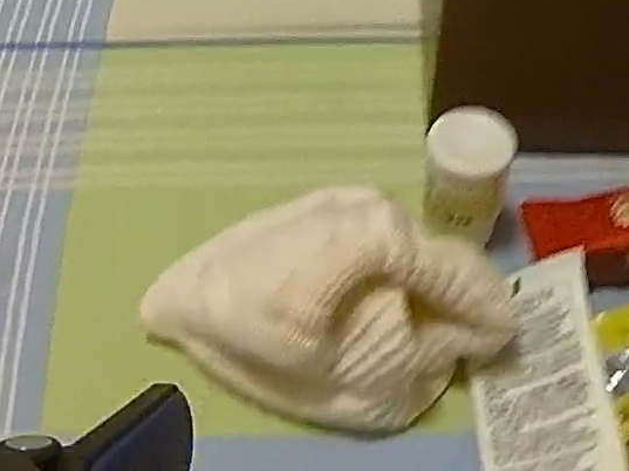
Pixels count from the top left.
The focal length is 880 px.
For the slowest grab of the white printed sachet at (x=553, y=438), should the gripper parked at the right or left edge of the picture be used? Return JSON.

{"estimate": "left"}

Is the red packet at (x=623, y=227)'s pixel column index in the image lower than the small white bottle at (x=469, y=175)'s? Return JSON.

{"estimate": "no"}

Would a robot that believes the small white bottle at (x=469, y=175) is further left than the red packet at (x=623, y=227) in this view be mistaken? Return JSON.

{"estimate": "no"}

